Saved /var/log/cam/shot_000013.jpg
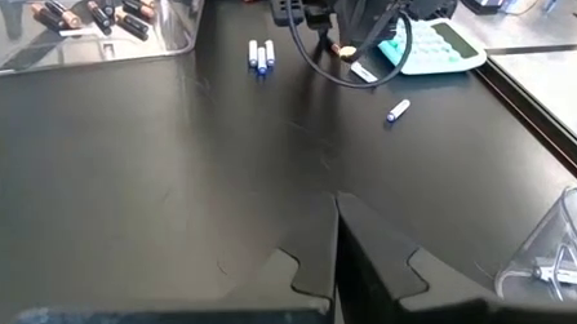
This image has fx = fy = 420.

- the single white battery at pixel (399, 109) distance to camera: 49.3 cm.
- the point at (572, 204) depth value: 29.2 cm.
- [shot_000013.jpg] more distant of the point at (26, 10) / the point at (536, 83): The point at (536, 83).
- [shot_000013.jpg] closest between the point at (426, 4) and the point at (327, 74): The point at (426, 4).
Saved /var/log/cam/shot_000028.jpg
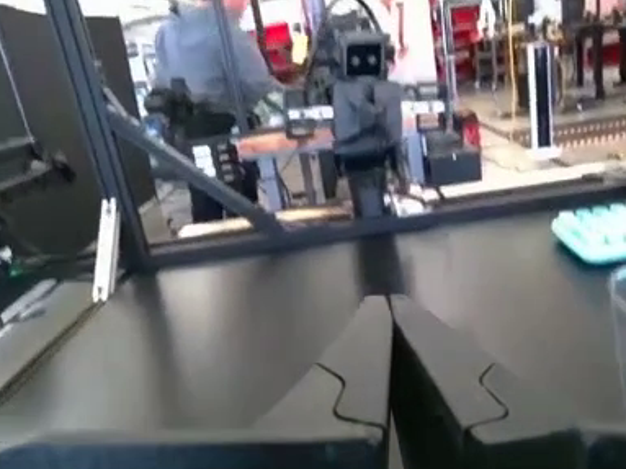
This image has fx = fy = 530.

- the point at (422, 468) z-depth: 8.1 cm.
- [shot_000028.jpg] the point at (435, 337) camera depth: 8.3 cm.
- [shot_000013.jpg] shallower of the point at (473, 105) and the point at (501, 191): The point at (501, 191).
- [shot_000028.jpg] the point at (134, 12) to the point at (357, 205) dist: 386.2 cm.
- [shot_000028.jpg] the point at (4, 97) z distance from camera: 321.4 cm.
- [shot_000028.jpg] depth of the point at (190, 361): 49.9 cm.
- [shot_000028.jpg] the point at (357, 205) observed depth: 75.9 cm.
